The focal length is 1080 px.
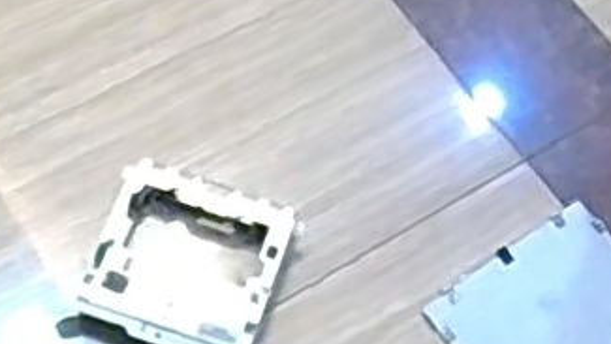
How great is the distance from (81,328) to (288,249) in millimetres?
171

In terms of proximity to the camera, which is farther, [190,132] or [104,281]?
[190,132]

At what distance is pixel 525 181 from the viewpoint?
942 millimetres

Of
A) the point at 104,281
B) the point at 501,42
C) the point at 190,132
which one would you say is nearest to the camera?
the point at 104,281

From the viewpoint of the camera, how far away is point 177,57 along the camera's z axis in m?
0.96

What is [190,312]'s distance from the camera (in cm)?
82.7

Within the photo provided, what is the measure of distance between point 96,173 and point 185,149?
76 mm

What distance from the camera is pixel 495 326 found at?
869 mm

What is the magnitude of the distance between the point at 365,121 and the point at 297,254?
0.489ft

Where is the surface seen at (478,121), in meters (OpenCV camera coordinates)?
(0.154, -0.045, 0.969)

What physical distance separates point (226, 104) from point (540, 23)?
1.017 feet

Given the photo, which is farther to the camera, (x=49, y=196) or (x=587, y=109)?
(x=587, y=109)

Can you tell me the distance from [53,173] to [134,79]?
11.5 centimetres

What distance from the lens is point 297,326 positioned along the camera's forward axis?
0.86 meters

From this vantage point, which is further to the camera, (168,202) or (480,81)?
(480,81)

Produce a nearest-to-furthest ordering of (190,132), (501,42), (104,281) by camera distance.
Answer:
(104,281) < (190,132) < (501,42)

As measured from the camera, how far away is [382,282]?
878 millimetres

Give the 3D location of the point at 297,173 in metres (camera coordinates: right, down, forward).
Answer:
(-0.006, 0.001, 0.912)

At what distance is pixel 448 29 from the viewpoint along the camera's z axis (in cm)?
101.0

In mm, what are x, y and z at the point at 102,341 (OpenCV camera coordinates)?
(-155, 129, 828)

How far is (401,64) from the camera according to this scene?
98.7cm

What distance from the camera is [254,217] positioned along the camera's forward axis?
2.867 feet

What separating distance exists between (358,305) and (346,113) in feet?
0.59
